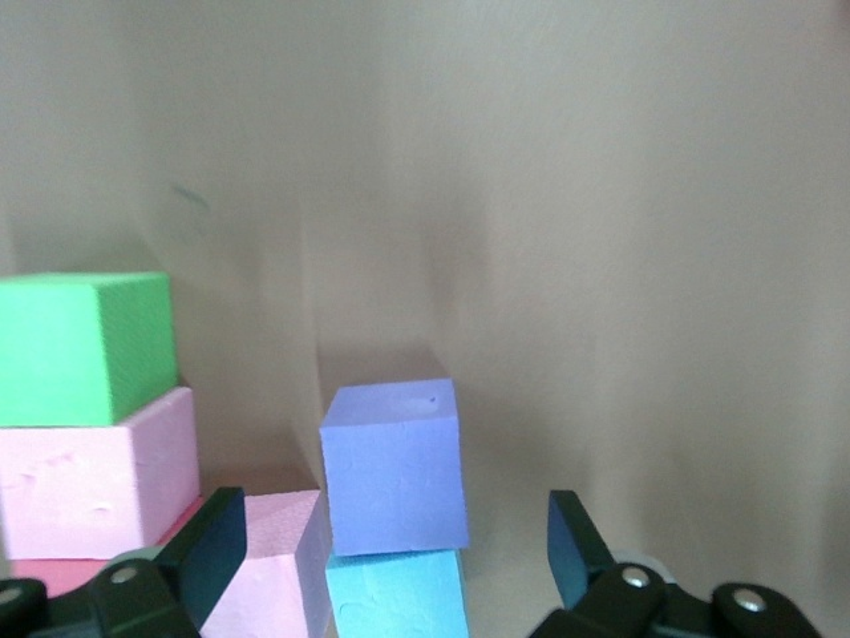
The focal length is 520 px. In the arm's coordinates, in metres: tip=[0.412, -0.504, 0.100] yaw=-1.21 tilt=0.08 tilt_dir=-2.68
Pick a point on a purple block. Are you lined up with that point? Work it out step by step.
Purple block: at (391, 435)
Going straight down, the gripper lands at: (402, 460)
Error right in the picture ≈ -0.004 m
Error up in the picture ≈ 0.011 m
Picture right, in the arm's axes = (cos(yaw), sin(yaw)) = (cos(-1.21), sin(-1.21)) = (0.353, -0.936)
Picture up, in the arm's axes = (-sin(yaw), cos(yaw)) = (0.936, 0.353)
Move = error right * picture right + error up * picture up = -0.004 * (0.353, -0.936) + 0.011 * (0.936, 0.353) = (0.009, 0.008) m
Target = tip + move = (0.412, -0.504) + (0.009, 0.008) = (0.421, -0.496) m
Distance to move = sqrt(0.009^2 + 0.008^2) = 0.012 m
Lined up (within 0.02 m)? 0.012 < 0.02, so yes
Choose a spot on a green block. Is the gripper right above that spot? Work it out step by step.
Green block: at (86, 339)
Going straight down, the gripper lands at: (402, 460)
Error right in the picture ≈ -0.127 m
Error up in the picture ≈ 0.051 m
Picture right, in the arm's axes = (cos(yaw), sin(yaw)) = (cos(-1.21), sin(-1.21)) = (0.353, -0.936)
Picture up, in the arm's axes = (-sin(yaw), cos(yaw)) = (0.936, 0.353)
Move = error right * picture right + error up * picture up = -0.127 * (0.353, -0.936) + 0.051 * (0.936, 0.353) = (0.003, 0.137) m
Target = tip + move = (0.412, -0.504) + (0.003, 0.137) = (0.415, -0.367) m
Distance to move = sqrt(0.003^2 + 0.137^2) = 0.137 m
Lined up (within 0.02 m)? 0.137 >= 0.02, so no
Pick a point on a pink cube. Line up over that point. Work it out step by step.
Pink cube: at (86, 492)
Going straight down, the gripper lands at: (402, 460)
Error right in the picture ≈ -0.134 m
Error up in the picture ≈ -0.015 m
Picture right, in the arm's axes = (cos(yaw), sin(yaw)) = (cos(-1.21), sin(-1.21)) = (0.353, -0.936)
Picture up, in the arm's axes = (-sin(yaw), cos(yaw)) = (0.936, 0.353)
Move = error right * picture right + error up * picture up = -0.134 * (0.353, -0.936) + (-0.015) * (0.936, 0.353) = (-0.061, 0.120) m
Target = tip + move = (0.412, -0.504) + (-0.061, 0.120) = (0.351, -0.384) m
Distance to move = sqrt((-0.061)^2 + 0.120^2) = 0.135 m
Lined up to begin with (within 0.02 m)? 0.135 >= 0.02, so no
